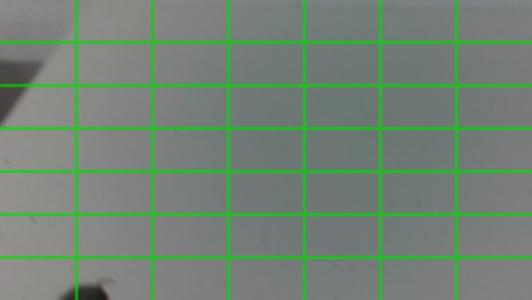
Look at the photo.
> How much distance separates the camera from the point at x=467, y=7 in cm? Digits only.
60.3
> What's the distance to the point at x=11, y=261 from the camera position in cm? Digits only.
37.0
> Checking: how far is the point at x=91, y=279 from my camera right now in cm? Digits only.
35.8
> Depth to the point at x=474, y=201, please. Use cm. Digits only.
39.6
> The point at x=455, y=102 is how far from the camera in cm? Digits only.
48.4
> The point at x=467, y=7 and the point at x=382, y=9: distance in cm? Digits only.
6.8
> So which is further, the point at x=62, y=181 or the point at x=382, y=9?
point at x=382, y=9
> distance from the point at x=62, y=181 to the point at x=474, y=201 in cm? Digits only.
22.1
